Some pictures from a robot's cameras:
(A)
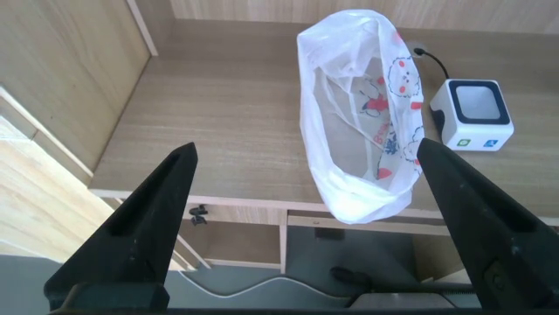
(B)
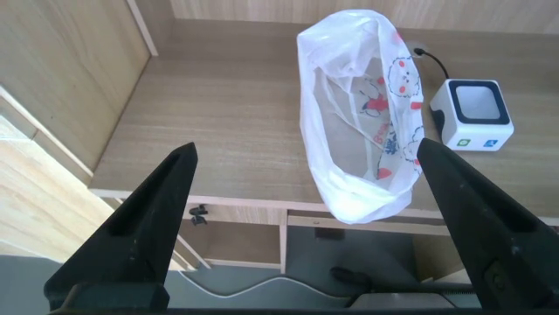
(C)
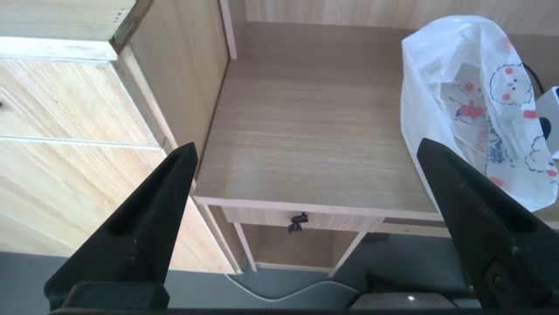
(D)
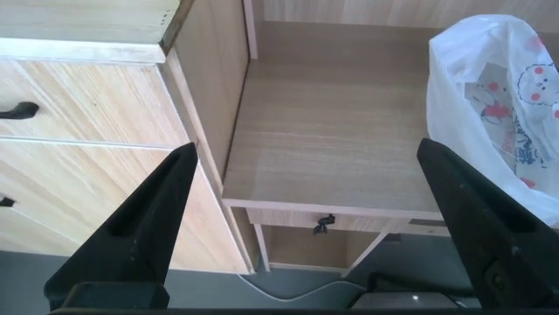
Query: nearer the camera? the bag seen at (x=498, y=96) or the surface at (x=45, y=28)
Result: The surface at (x=45, y=28), I think.
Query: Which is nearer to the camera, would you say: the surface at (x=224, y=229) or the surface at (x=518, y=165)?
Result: The surface at (x=518, y=165) is nearer the lens.
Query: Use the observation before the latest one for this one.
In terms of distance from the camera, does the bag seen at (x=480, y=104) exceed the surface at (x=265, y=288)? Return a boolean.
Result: false
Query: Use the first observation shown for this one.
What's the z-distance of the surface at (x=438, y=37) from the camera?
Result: I'd say 0.635 m.
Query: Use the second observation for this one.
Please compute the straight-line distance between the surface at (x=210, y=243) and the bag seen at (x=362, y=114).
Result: I get 0.666 m.
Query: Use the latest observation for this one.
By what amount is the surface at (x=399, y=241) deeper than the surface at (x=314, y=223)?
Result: That's about 0.558 m.
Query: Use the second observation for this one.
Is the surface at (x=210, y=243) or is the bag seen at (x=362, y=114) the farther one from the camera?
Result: It would be the surface at (x=210, y=243).
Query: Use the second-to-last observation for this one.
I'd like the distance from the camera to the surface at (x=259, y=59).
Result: It's roughly 0.588 m from the lens.
